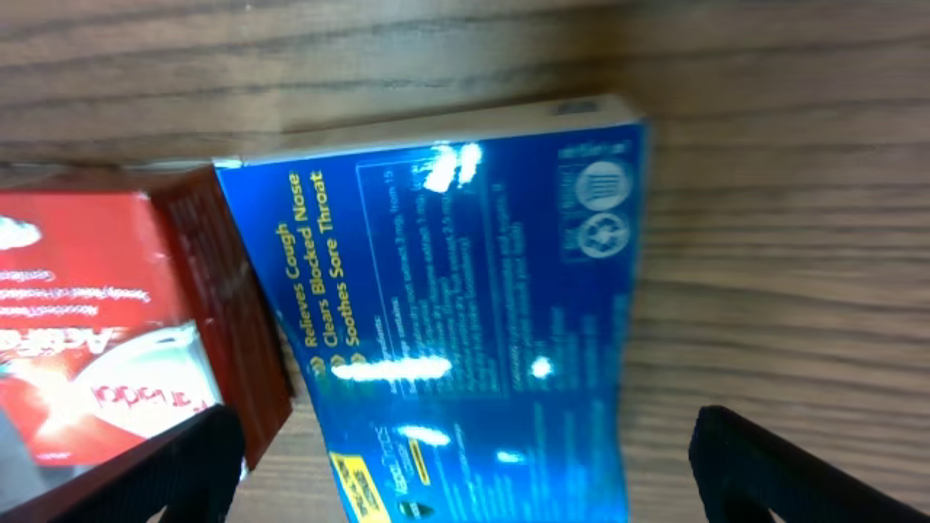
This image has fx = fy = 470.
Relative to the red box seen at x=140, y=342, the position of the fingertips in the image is lower.
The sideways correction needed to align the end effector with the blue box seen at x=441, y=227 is 0.4cm left.
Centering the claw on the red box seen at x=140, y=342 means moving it 8.0cm left and 0.4cm up.
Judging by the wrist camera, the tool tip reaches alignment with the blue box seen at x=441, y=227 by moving up.
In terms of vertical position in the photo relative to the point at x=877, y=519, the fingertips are further up.
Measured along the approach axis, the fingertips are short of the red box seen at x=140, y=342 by 2.5cm.
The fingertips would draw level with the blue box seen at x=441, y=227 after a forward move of 1.3cm.
